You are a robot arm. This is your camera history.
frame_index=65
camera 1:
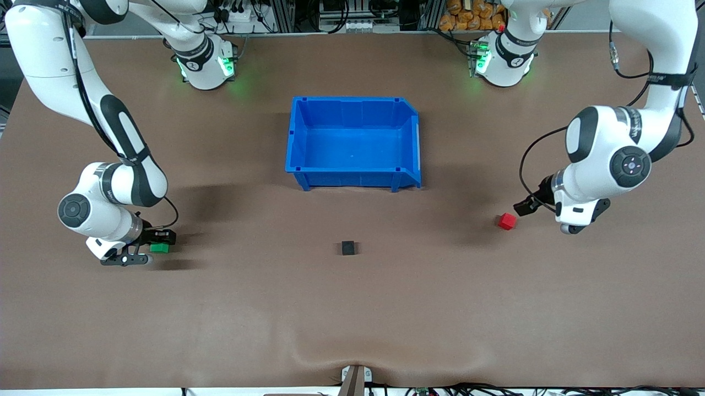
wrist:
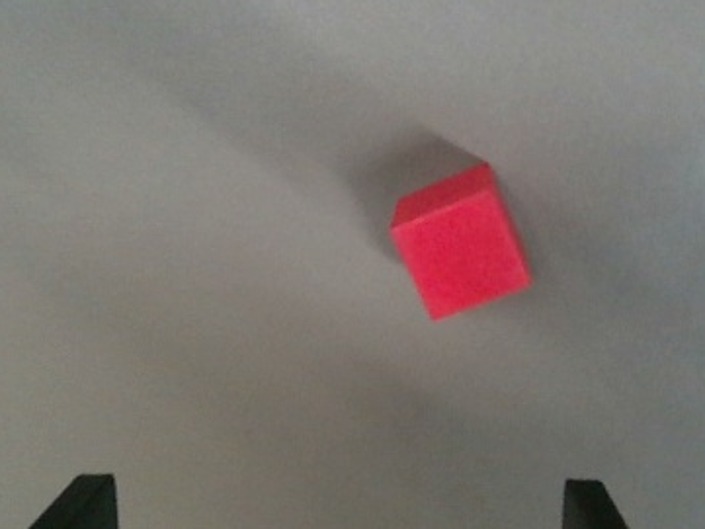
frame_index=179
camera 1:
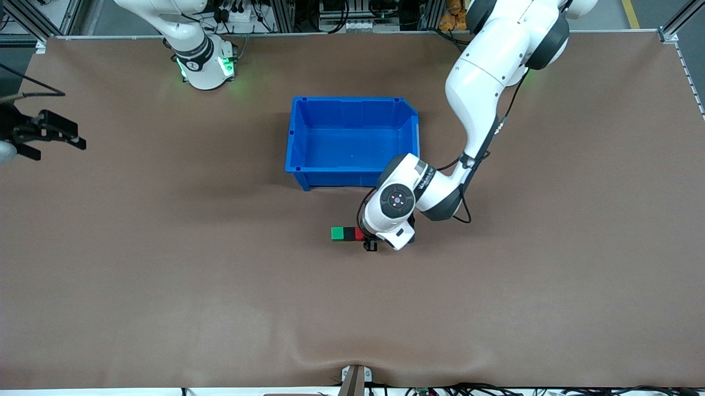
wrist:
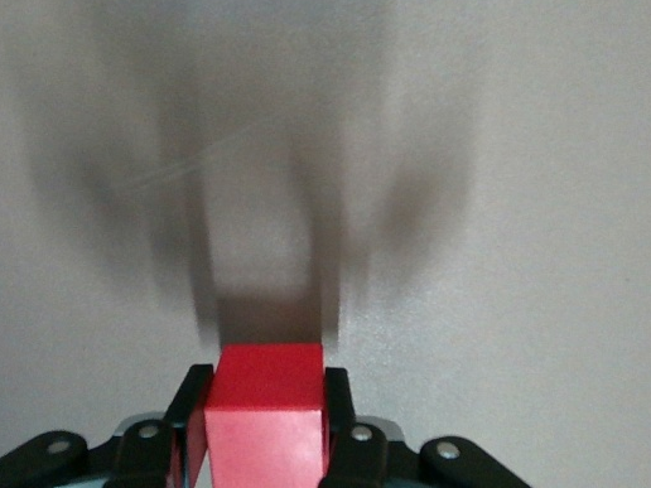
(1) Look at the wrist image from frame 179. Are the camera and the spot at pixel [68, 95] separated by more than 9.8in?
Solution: no
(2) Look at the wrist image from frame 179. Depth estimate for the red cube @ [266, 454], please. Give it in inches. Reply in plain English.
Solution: As far as I can tell, the red cube @ [266, 454] is 5in from the camera.
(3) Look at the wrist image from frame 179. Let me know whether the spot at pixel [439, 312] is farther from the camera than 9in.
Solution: no
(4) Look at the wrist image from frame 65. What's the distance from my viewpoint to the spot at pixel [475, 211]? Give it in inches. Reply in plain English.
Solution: The distance from the camera to the spot at pixel [475, 211] is 8in.
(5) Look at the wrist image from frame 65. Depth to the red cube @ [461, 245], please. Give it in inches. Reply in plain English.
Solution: The camera sees the red cube @ [461, 245] at a depth of 8in.
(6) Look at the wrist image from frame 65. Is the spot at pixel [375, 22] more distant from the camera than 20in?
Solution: no
